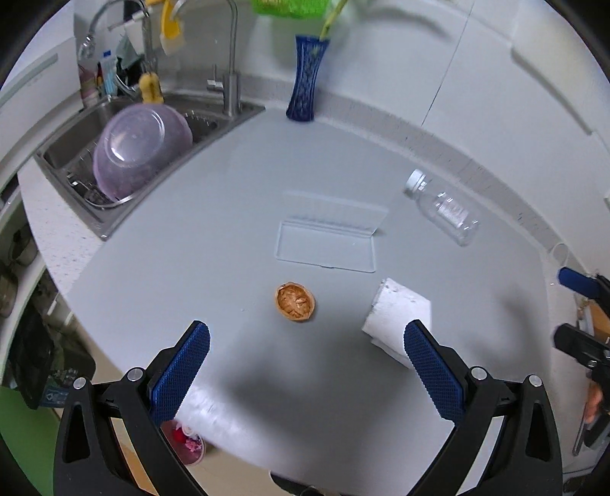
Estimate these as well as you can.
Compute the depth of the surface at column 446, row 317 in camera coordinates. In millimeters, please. 234 mm
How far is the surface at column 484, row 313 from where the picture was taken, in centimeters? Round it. 25 cm
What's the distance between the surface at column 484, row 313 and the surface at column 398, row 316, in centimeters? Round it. 16 cm
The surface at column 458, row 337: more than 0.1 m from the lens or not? yes
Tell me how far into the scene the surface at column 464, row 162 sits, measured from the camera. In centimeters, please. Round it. 37 cm
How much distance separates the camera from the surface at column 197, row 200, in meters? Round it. 0.26 m
